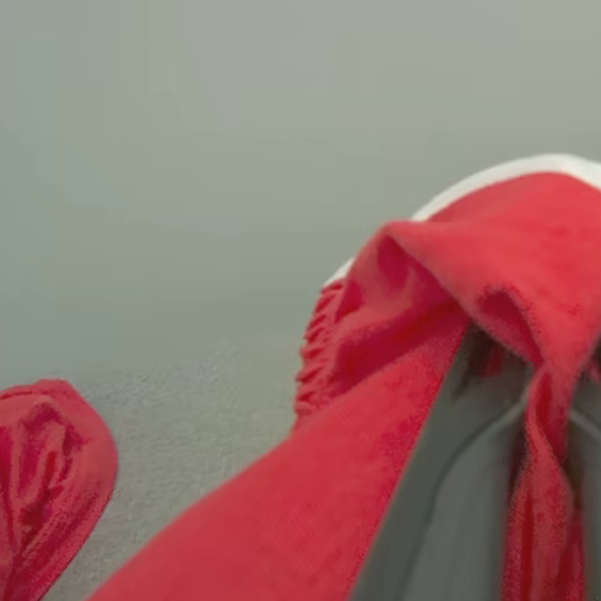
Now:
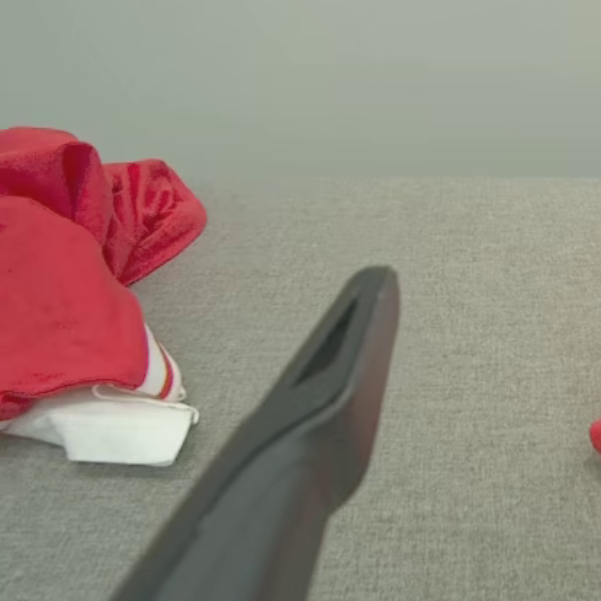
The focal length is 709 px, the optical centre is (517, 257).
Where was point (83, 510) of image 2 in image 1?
out of view
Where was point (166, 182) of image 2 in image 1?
[54, 429]
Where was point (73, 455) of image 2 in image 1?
out of view
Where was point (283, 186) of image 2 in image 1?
[216, 380]
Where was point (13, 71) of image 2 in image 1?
out of view
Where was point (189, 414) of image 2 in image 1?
out of view
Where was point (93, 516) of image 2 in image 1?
out of view
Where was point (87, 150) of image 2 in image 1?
out of view
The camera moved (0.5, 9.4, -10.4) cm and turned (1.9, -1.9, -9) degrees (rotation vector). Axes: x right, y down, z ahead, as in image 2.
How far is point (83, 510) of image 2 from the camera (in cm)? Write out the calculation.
Match in image 1: out of view, so can't triangulate
Depth ≈ 23.4 cm
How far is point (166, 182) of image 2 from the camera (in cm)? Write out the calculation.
Match in image 1: (54, 429)
Lens distortion: too large to triangulate
Depth ≈ 40.1 cm
